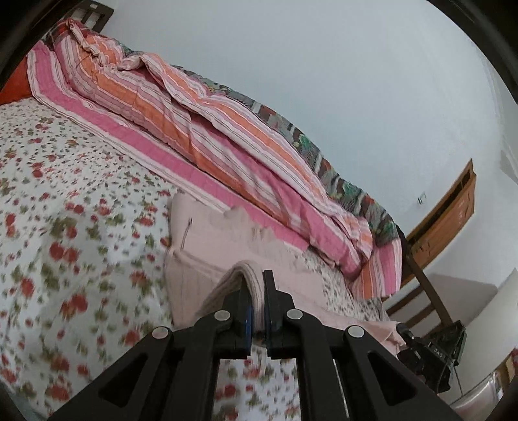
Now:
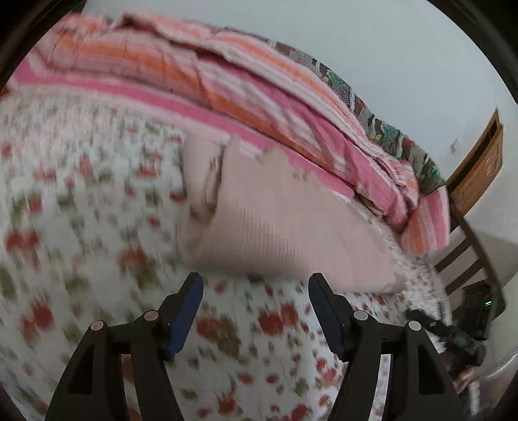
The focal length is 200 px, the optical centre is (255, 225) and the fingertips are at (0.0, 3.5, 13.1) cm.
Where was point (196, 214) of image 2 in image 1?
[176, 255]
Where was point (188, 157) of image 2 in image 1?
[174, 213]
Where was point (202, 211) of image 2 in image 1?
[179, 256]
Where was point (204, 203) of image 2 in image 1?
[180, 249]
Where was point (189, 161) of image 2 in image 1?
[175, 217]
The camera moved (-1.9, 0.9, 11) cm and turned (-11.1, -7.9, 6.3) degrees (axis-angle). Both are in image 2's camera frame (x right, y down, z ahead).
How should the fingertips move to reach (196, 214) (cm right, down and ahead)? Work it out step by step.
In image 1: (176, 255)
Lens distortion: too large to triangulate
Depth ~ 17.6 cm
Right of the camera ~ -5.4 cm
Down from the camera ~ -1.0 cm
From the fingertips = (right, down, depth) - fingertips = (-5.4, -1.0, 17.6) - (0.0, 3.5, 13.1) = (-5.4, -4.5, 4.5) cm
Between the fingers? no
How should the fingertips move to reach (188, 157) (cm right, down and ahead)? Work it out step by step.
In image 1: (174, 213)
Lens distortion: too large to triangulate
Depth ~ 21.5 cm
Right of the camera ~ -7.9 cm
Down from the camera ~ -7.9 cm
From the fingertips = (right, down, depth) - fingertips = (-7.9, -7.9, 21.5) - (0.0, 3.5, 13.1) = (-7.9, -11.4, 8.4) cm
Between the fingers? no
